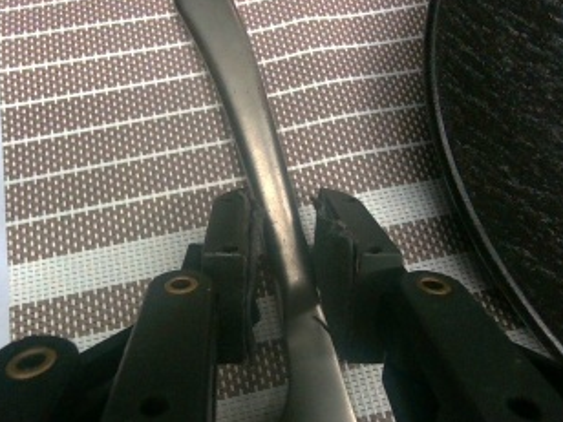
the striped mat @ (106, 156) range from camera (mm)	114
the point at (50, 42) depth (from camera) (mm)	124
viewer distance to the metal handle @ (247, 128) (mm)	106
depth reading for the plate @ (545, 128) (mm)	115
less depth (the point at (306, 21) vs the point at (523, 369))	point at (523, 369)
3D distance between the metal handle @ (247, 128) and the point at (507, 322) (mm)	84
